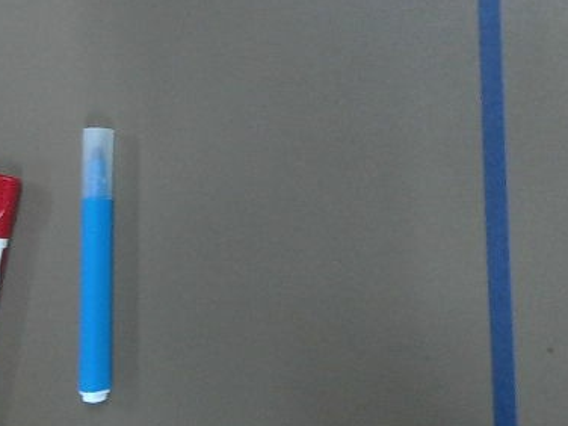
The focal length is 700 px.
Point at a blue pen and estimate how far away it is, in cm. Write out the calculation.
Pixel: (98, 138)
Edges: (95, 402), (97, 127)
Span in pixels = sqrt((97 - 95)^2 + (402 - 127)^2) = 275 px
Physical span ≈ 13.3 cm
Depth = focal length * physical span / span in pixels = 700 * 13.3 / 275 = 33.9 cm
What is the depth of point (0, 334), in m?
0.358
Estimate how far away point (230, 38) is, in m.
0.348
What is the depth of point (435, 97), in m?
0.329
